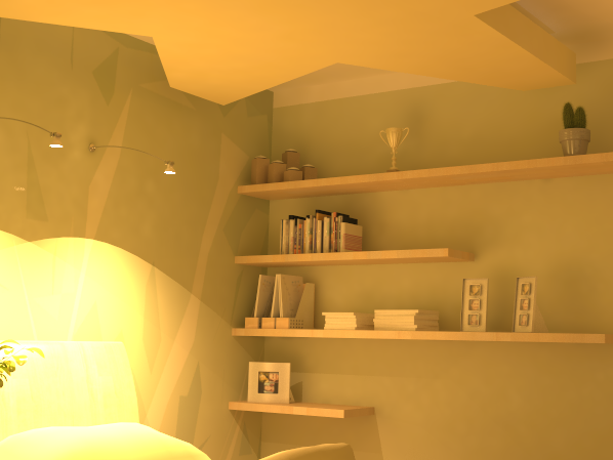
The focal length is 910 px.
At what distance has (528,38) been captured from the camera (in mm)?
3808

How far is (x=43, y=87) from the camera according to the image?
13.5 feet

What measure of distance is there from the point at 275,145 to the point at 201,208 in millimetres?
752

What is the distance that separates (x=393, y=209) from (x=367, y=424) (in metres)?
1.16

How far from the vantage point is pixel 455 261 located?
15.3 feet

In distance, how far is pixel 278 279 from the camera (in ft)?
16.4

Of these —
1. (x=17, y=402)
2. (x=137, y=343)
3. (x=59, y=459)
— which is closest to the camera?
(x=59, y=459)

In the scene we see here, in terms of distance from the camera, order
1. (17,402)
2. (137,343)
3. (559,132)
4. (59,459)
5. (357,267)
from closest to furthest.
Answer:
(59,459)
(17,402)
(559,132)
(137,343)
(357,267)

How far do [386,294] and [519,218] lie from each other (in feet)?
2.77

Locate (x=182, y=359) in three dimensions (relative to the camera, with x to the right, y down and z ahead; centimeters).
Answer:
(-64, 67, 476)

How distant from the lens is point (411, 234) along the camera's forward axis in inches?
191

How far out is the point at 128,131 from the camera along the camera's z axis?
4512 mm

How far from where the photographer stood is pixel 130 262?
4490 millimetres

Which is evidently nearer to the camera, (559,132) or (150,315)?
(559,132)

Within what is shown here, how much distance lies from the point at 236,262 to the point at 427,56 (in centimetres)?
179

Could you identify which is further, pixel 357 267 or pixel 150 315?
pixel 357 267

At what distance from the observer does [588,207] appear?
4.30 meters

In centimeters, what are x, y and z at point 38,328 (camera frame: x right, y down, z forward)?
(-116, 43, 403)

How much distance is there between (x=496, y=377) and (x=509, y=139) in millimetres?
1196

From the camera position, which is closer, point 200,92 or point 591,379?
point 591,379

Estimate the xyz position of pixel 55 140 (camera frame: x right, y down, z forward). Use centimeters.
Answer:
(-95, -34, 349)

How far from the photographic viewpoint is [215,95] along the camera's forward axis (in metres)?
4.69

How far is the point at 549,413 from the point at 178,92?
2485 millimetres
